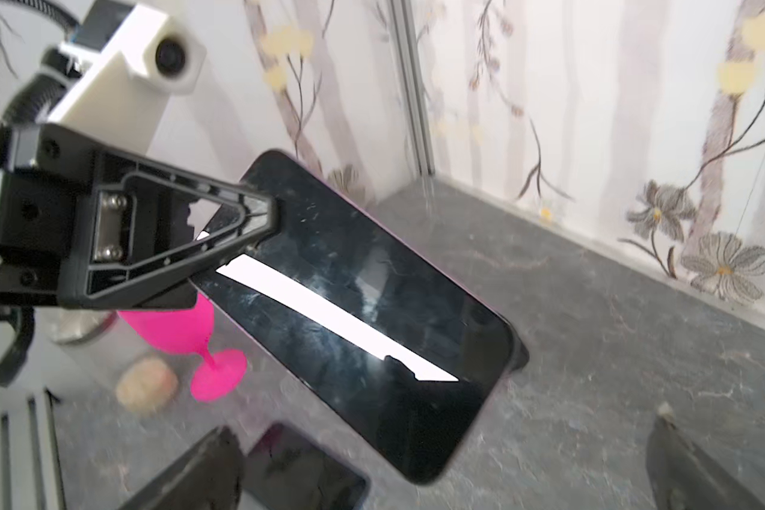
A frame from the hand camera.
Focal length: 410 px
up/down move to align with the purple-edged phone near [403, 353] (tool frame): Down: 3.5cm
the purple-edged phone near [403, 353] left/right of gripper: Left
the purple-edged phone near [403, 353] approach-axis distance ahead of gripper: 6.5cm
